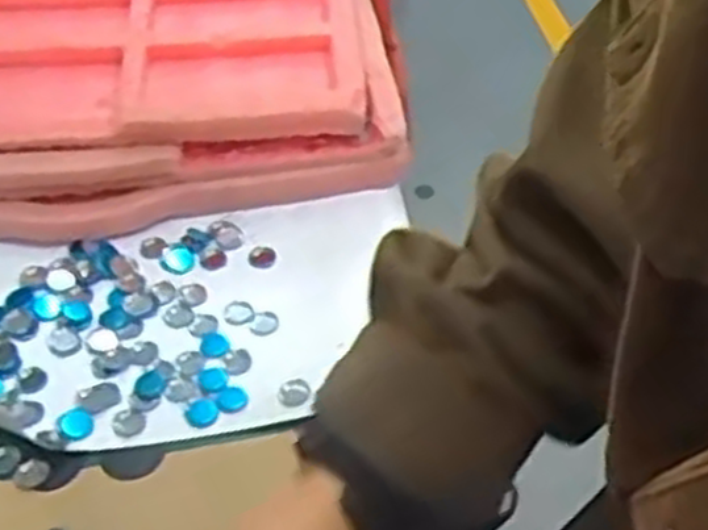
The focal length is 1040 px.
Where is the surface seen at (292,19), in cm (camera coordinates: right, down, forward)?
(-4.7, -19.0, 79.8)

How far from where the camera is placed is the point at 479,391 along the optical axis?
0.341m

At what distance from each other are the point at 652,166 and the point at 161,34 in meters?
0.625

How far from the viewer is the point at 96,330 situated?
2.271 ft

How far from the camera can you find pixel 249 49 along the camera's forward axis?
2.557 ft

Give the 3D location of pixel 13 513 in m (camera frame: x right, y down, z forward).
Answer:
(-0.189, 0.138, 0.593)

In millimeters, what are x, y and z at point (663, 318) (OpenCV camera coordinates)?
(75, 13, 250)

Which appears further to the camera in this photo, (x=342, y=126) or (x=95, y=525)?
(x=342, y=126)

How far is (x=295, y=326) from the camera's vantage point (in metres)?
0.691

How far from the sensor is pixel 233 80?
0.753 m

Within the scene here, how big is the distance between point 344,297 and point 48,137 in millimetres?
234

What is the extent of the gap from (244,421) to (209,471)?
3.8 centimetres

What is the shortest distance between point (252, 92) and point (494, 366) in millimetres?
438

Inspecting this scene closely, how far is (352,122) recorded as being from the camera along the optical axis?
2.436ft

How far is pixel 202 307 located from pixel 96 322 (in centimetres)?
6.9

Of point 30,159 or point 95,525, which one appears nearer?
point 95,525

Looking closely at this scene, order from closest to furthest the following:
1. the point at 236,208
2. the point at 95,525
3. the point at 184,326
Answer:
the point at 95,525, the point at 184,326, the point at 236,208

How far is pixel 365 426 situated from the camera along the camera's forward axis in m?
0.349

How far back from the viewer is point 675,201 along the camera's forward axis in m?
0.225

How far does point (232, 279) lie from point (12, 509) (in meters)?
0.210

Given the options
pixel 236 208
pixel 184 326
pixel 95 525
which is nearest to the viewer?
pixel 95 525

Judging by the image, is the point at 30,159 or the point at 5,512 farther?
the point at 30,159

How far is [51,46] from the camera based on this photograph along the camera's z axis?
30.96 inches
